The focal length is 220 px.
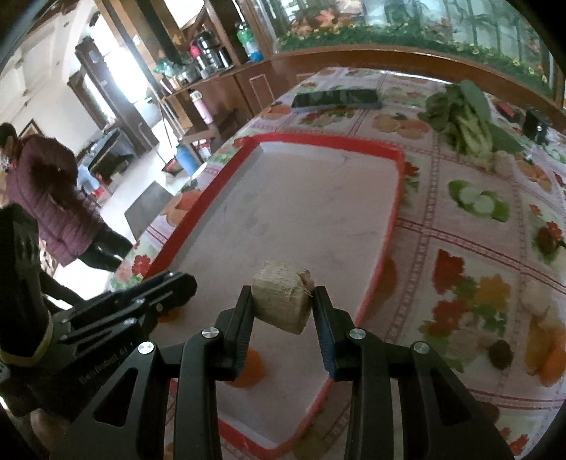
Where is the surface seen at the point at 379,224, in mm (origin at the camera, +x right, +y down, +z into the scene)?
(88, -10, 181)

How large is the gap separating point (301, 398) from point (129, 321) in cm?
12.3

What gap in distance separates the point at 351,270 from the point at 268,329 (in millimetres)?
81

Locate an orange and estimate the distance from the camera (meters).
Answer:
[251,368], 0.124 meters

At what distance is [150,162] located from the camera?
2532 mm

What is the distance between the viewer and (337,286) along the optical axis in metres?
0.164

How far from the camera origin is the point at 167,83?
1290 millimetres

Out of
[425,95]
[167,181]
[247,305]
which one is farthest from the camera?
[167,181]

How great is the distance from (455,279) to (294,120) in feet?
1.069

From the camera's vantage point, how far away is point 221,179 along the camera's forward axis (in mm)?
258

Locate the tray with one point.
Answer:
[330, 206]

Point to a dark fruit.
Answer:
(501, 354)

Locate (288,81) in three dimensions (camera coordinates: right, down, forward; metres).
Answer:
(0.046, -0.950, 1.095)

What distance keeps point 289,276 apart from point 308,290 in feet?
0.041

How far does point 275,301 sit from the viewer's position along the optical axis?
10.6 cm

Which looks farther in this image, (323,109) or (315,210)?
(323,109)

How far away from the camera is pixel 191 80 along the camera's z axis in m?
1.186

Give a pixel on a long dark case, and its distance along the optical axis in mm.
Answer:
(336, 99), 325 mm

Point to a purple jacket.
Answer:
(53,198)

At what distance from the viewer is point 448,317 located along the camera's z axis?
120 millimetres

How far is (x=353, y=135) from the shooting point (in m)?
0.267

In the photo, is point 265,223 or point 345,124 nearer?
point 265,223
